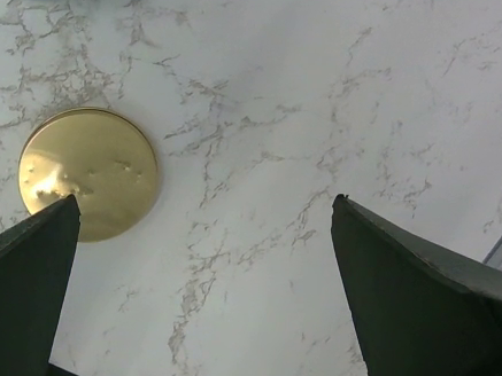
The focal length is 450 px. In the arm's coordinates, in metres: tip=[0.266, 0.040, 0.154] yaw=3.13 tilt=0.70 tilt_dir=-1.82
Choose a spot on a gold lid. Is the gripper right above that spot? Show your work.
Gold lid: pixel (87, 153)
Going straight down, the gripper lands at: (160, 141)
Offset right in the image ≈ -0.045 m
Offset up in the image ≈ -0.005 m
Image right, in the arm's axes = (cos(yaw), sin(yaw)) = (cos(3.13), sin(3.13)) = (-1.000, 0.012)
Image up, in the arm's axes = (-sin(yaw), cos(yaw)) = (-0.012, -1.000)
Move = offset right * image right + offset up * image up = -0.045 * (-1.000, 0.012) + (-0.005) * (-0.012, -1.000) = (0.045, 0.004) m
Goal = tip + move = (0.266, 0.040) + (0.045, 0.004) = (0.311, 0.044) m
Length of the move = sqrt(0.045^2 + 0.004^2) = 0.045 m
Lined up (within 0.02 m)? 0.045 >= 0.02, so no
